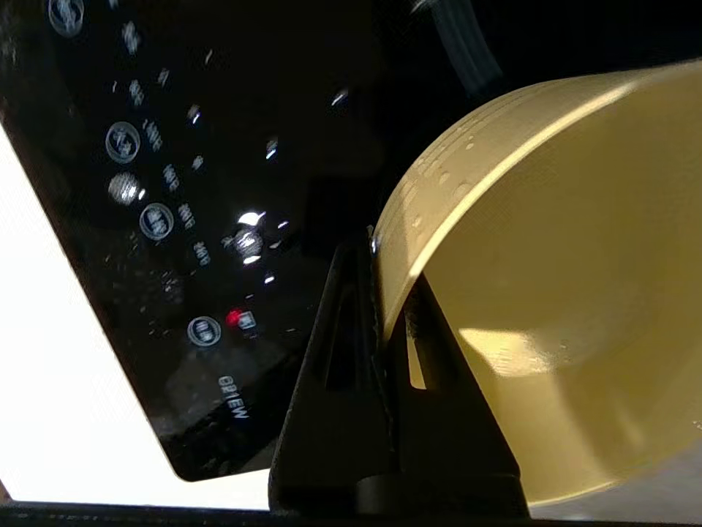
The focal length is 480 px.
Give the depth of the black induction hob at (186,219) relative to the camera. Report lengths in cm. A rough figure will do.
About 17cm from the camera.

Measure the spot at pixel (205,407) to the pale-yellow bowl at (587,277), straight line. Report lengths in cm. A rough figure will do.
roughly 16cm

how far away is the pale-yellow bowl at (587,277) from the camera in this shot
Report lengths in cm. A rough figure will do.
The pale-yellow bowl at (587,277) sits about 17cm away.

How far does the spot at pixel (205,407) lie from the point of view of this shot? Report lengths in cm. A rough figure will do.
Its depth is about 20cm.

Roughly how much farther back than the spot at pixel (480,359) is the spot at pixel (230,413)? Report lengths in cm. A rough figure will do.
Something like 3cm.

In terms of distance to the camera, which is greater: the spot at pixel (284,328) or the spot at pixel (297,138)?
I'd go with the spot at pixel (284,328).

